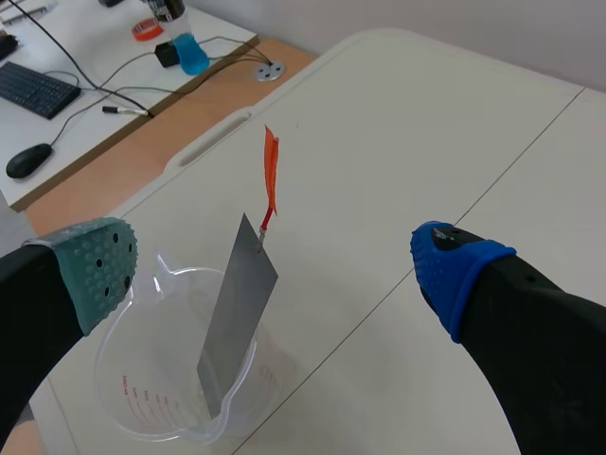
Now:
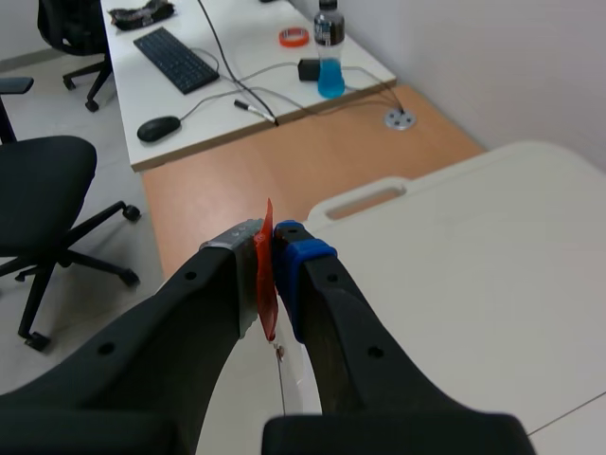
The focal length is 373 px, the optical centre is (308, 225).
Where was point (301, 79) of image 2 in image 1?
[164, 65]
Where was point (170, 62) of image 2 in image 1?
[26, 92]
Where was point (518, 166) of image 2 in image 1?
[354, 57]
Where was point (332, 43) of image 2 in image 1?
[174, 16]
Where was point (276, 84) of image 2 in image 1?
[140, 79]
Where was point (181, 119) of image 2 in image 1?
[51, 144]
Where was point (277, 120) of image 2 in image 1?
[151, 112]
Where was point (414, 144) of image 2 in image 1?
hidden
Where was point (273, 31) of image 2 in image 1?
[125, 30]
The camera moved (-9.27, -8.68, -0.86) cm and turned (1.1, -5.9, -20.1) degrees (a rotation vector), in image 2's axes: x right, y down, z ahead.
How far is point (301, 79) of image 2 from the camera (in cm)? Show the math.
In image 1: (164, 65)
Lens distortion: small
Corrected for the turn = (164, 65) rotated by (-1.1, 5.9, 20.1) degrees = (266, 45)
Disparity in x = 266 - 301 = -35 px
Pixels from centre = 266 - 308 = -42 px
Depth = (focal length * move right - pixels from centre * move ahead) / disparity = (373 * (-9.27) - (-42) * (-0.86)) / (-35) = (-3457.71 - 36.12) / (-35) = -3493.83 / (-35) = 99.8 cm
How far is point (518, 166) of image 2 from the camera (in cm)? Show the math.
In image 1: (354, 57)
Lens distortion: small
Corrected for the turn = (354, 57) rotated by (-1.1, 5.9, 20.1) degrees = (448, 94)
Disparity in y = 94 - 166 = -72 px
Pixels from centre = 94 - 225 = -131 px
Depth = (focal length * move down - pixels from centre * move ahead) / disparity = (373 * (-8.68) - (-131) * (-0.86)) / (-72) = (-3237.64 - 112.66) / (-72) = -3350.3 / (-72) = 46.5 cm
